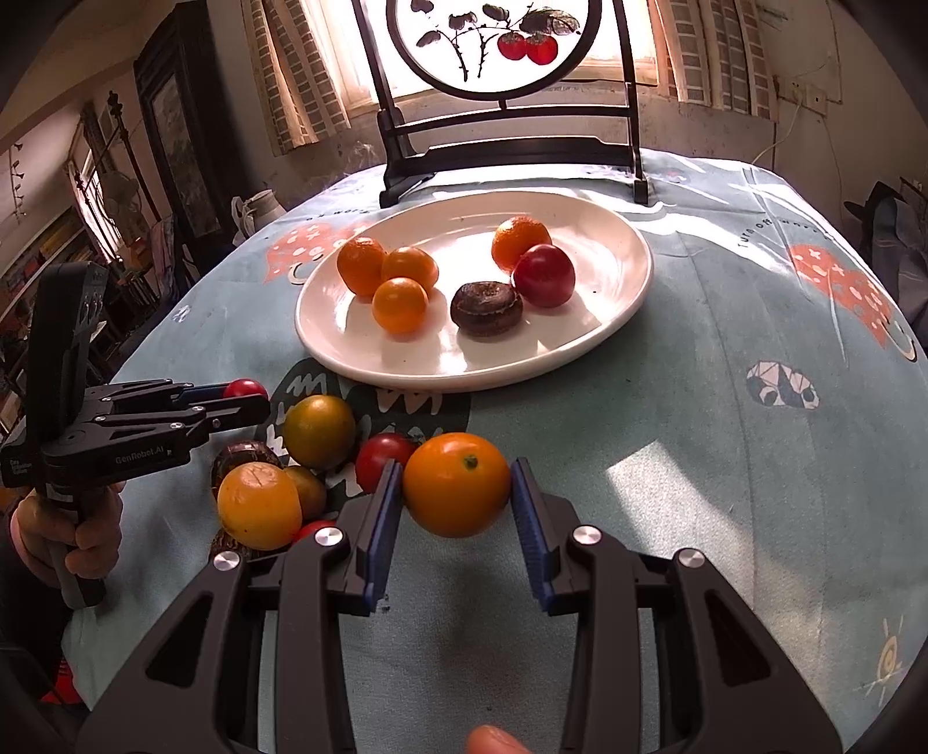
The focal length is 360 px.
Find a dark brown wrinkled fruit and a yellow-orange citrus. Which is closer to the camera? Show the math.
Dark brown wrinkled fruit: pixel (485, 308), depth ≈ 19.6 cm
Yellow-orange citrus: pixel (260, 506), depth ≈ 11.6 cm
Compare the depths: 11.6 < 19.6
Answer: yellow-orange citrus
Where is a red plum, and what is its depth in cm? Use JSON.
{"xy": [544, 275], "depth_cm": 19.6}
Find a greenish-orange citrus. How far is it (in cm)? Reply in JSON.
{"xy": [319, 431], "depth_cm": 16.0}
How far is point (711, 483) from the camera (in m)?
0.121
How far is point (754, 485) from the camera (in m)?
0.111
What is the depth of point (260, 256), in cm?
40.5
